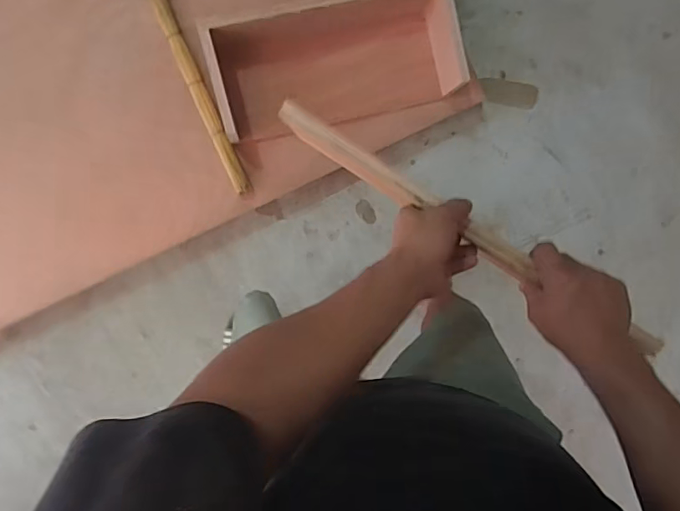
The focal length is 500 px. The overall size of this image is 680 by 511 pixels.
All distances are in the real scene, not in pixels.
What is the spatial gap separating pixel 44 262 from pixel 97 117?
0.361 meters

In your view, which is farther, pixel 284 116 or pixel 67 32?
pixel 67 32

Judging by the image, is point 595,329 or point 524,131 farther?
point 524,131

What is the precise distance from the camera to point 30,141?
3.820 ft

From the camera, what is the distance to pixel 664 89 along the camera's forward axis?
140.9 centimetres

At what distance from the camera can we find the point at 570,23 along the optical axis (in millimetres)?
1279

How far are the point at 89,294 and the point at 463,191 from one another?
38.25 inches

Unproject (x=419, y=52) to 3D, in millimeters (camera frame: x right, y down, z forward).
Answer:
(177, -448, 1129)

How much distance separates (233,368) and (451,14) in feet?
3.157

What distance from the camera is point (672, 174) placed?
1.319 meters

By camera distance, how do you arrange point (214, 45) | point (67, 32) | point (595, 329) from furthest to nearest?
point (67, 32), point (214, 45), point (595, 329)

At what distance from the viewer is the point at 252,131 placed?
3.827 feet

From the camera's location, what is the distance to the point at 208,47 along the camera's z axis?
1020 mm

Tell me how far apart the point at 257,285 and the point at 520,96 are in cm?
84.4

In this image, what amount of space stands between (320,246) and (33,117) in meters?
0.709

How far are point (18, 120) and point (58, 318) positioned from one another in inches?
18.20

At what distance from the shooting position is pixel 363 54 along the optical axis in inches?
44.60

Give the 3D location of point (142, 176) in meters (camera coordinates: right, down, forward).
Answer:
(-0.449, -0.179, 1.177)

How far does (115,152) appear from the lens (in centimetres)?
116.7

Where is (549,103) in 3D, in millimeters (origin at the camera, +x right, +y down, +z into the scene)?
(558, -401, 1333)

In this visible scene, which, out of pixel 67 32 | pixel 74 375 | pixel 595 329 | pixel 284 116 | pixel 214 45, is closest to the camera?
pixel 595 329

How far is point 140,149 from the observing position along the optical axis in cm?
116.2

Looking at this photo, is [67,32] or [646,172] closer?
[67,32]
